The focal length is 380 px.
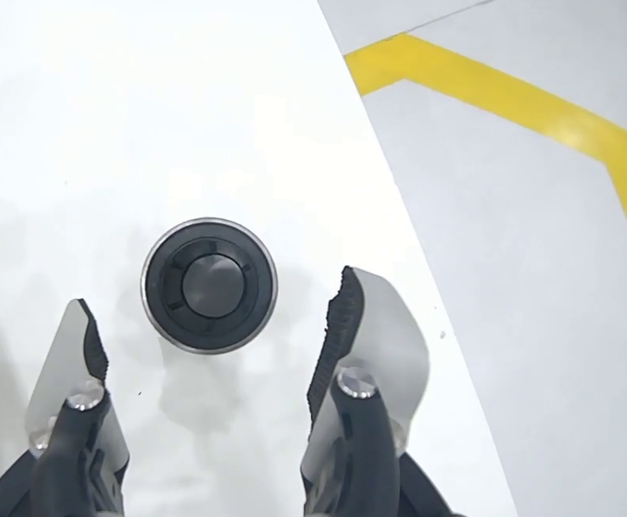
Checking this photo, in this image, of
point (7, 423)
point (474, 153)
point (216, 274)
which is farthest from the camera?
point (474, 153)

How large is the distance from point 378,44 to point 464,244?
0.47 metres

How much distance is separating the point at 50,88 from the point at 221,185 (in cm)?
11.1

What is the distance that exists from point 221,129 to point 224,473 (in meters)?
0.19

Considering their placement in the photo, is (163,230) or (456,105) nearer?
(163,230)

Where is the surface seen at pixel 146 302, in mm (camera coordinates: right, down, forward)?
(-62, 16, 128)

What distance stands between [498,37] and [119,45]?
96.1 centimetres

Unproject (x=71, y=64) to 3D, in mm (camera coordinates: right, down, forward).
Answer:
(-134, -110, 191)

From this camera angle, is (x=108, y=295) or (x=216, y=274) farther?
(x=108, y=295)

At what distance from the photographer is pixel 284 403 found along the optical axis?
0.20m

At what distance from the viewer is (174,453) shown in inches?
7.41

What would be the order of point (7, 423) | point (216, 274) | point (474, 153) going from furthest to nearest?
point (474, 153)
point (7, 423)
point (216, 274)

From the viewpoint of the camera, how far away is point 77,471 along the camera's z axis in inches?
2.35

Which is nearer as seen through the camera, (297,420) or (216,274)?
(216,274)

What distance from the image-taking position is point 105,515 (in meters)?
0.05

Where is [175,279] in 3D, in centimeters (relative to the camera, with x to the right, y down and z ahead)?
(-5.2, 0.7, 13.2)

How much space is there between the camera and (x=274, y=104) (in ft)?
0.69

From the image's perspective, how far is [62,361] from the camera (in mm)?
84

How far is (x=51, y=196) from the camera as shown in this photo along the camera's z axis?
0.18 metres

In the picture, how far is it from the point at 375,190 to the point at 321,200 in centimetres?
3.0

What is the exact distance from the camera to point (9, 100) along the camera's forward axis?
18.2cm

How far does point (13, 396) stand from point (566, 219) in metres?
1.04

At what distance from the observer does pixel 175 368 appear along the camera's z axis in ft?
0.63
